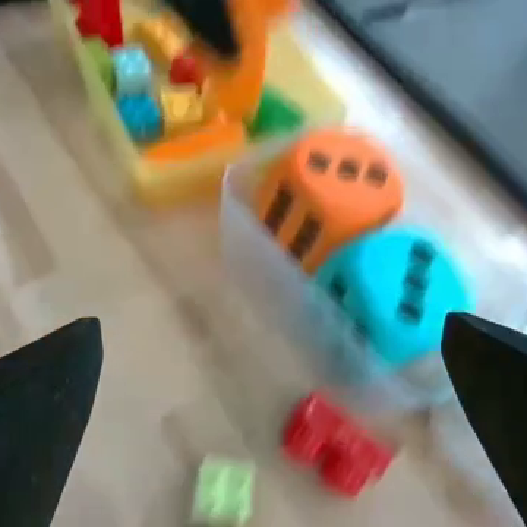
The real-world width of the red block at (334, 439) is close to 4.2 cm.
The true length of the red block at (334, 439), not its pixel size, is 6.2 cm.
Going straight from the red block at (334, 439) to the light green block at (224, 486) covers 7.3 cm.
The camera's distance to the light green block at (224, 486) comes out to 27.8 cm.
